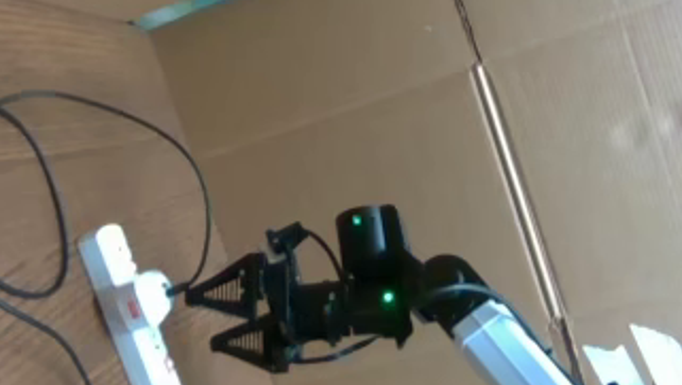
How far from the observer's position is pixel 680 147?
0.982 metres

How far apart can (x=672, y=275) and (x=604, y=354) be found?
0.474 ft

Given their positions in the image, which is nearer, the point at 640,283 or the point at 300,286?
the point at 300,286

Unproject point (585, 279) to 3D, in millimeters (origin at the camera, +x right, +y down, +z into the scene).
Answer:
(341, 123, 1023)

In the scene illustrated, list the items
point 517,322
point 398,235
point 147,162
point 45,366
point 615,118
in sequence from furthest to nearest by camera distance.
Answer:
point 615,118, point 147,162, point 398,235, point 517,322, point 45,366

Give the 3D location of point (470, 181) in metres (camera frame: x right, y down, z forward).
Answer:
(0.182, -0.016, 1.020)

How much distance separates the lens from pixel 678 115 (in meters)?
0.975

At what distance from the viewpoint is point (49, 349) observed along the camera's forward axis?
0.561 metres

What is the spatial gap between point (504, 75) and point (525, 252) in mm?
253

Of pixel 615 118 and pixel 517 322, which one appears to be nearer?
pixel 517 322

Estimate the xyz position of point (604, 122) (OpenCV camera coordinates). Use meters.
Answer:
(0.356, -0.096, 0.988)

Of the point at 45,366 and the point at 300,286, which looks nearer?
the point at 45,366

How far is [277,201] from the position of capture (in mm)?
1055

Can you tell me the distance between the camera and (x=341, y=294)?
0.688m

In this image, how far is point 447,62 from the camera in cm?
99.9

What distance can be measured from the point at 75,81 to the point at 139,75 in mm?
189

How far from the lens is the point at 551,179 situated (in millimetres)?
1007

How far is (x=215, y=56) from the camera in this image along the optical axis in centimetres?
103.6

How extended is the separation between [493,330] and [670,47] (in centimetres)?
53.7

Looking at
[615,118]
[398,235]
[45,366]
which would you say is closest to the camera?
[45,366]

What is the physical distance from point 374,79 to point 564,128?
0.270 m

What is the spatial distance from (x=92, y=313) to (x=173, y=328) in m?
0.169

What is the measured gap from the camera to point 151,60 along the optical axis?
0.990 m
